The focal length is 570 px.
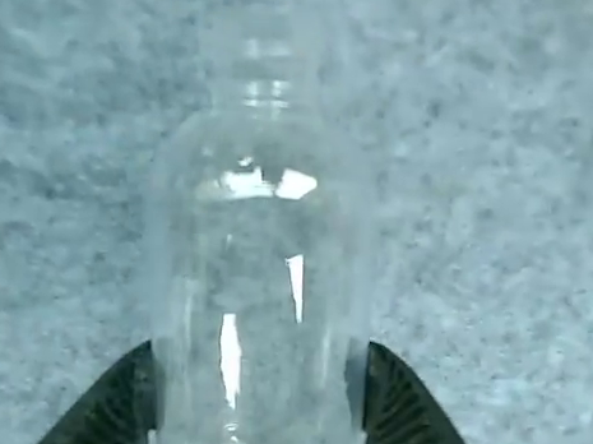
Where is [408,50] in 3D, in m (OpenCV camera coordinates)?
(0.022, -0.033, 0.115)

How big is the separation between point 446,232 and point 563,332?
0.038 m

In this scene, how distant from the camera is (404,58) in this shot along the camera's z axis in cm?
11.6

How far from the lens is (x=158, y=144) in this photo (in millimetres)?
116

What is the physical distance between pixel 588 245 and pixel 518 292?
0.018m

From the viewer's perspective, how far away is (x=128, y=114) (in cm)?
11.4

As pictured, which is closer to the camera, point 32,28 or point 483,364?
point 32,28

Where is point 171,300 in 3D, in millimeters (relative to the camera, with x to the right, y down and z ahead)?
(-26, 16, 119)

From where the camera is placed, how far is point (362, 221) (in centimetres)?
12.1

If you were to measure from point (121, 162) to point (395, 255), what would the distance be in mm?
61

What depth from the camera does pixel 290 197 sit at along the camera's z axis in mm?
113

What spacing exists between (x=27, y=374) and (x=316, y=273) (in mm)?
69

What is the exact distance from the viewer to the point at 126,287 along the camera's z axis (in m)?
0.124

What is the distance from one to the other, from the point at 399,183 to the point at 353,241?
0.016 metres

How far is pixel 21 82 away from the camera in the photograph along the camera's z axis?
111mm

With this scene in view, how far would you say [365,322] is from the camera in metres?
0.126

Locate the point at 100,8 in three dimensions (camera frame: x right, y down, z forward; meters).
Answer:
(-0.036, -0.040, 0.109)

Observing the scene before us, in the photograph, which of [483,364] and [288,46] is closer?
[288,46]

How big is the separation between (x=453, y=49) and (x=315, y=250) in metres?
0.048

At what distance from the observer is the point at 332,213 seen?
0.116 m
